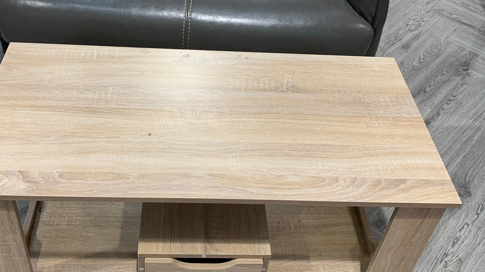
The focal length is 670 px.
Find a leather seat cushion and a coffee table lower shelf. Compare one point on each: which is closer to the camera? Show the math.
Leather seat cushion: pixel (177, 10), depth ≈ 179.2 cm
Coffee table lower shelf: pixel (118, 228), depth ≈ 159.5 cm
Comparison: 159.5 < 179.2
Closer: coffee table lower shelf
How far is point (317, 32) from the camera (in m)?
1.803
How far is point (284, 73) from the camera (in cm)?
156.1
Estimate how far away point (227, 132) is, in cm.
142.0
